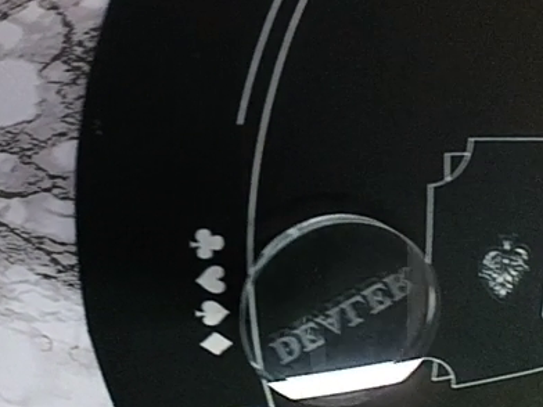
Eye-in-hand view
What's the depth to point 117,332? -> 13.8cm
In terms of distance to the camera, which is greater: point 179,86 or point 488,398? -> point 488,398
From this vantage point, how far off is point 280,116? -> 13.0cm
